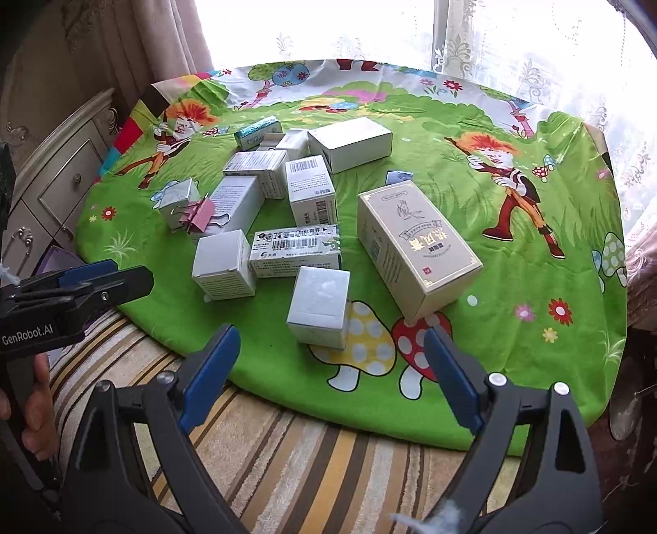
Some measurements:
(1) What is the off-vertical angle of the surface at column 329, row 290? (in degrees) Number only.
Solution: 89
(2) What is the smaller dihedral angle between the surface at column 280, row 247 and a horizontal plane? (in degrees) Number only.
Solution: 2
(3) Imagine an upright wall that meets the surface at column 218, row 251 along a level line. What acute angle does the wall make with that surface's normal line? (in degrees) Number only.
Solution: 2
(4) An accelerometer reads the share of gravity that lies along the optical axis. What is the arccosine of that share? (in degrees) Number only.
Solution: 33
